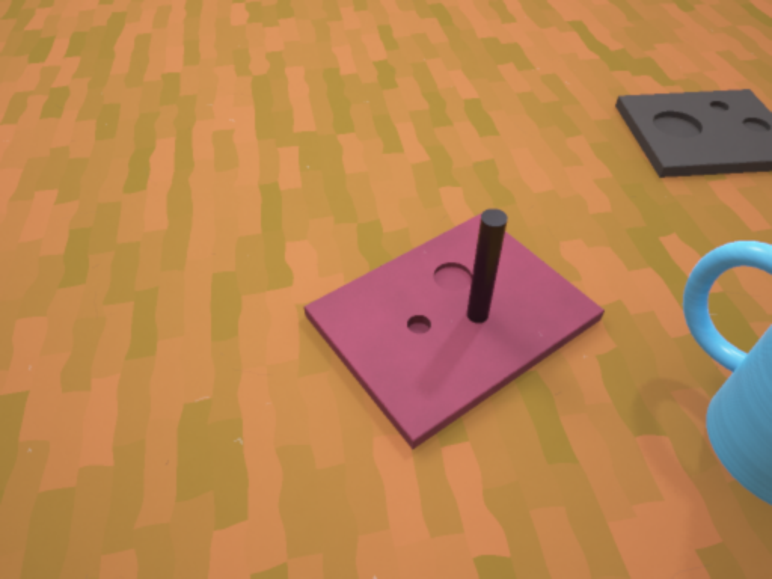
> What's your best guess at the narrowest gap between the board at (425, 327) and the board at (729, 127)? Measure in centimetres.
12.2
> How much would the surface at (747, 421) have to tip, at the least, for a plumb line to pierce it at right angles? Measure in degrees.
90
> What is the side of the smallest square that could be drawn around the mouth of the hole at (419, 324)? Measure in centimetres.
1.2
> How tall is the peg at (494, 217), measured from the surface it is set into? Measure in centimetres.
6.5
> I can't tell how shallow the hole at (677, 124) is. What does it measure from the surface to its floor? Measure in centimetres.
0.5
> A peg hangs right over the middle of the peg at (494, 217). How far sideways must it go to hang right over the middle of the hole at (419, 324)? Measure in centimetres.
3.0
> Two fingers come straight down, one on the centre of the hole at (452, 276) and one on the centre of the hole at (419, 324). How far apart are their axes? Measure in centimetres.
3.7
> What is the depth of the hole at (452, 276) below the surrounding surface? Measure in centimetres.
0.4
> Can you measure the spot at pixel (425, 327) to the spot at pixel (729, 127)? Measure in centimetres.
27.1
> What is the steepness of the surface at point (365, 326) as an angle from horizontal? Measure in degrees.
0
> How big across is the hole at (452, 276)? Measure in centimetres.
2.1
